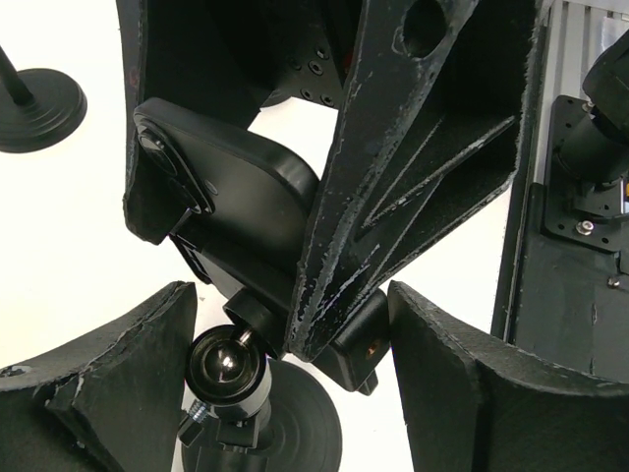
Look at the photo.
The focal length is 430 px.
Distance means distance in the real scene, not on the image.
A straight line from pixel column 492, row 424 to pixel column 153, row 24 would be 140 mm long.
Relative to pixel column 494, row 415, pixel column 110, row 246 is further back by 310 mm.
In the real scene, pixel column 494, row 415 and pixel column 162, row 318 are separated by 77 mm, point to point.
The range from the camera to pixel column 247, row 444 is 163 mm.
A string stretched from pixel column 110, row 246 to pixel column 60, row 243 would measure 46 mm.
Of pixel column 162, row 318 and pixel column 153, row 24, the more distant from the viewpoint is pixel column 153, row 24.
